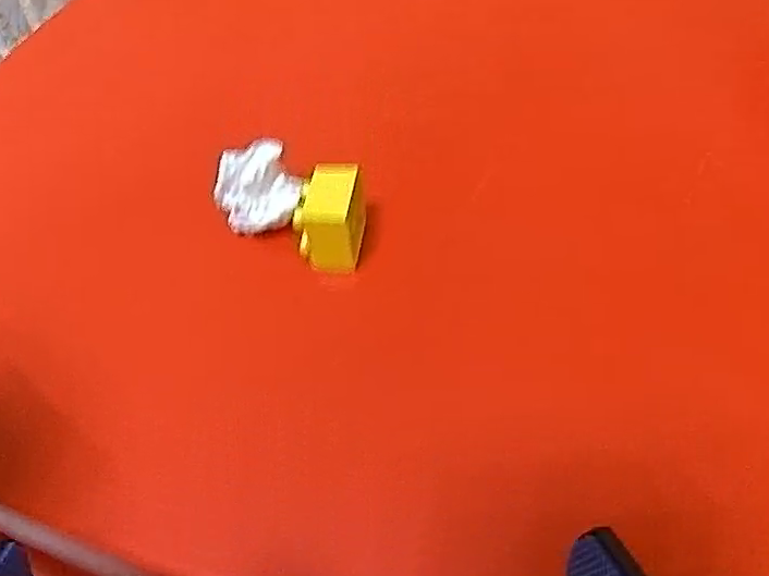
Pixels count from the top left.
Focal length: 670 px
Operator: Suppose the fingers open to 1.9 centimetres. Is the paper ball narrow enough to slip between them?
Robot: no
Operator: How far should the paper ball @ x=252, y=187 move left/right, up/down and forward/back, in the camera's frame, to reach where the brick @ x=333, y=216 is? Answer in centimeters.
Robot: 3.5 to the right, 1.8 down, 2.5 back
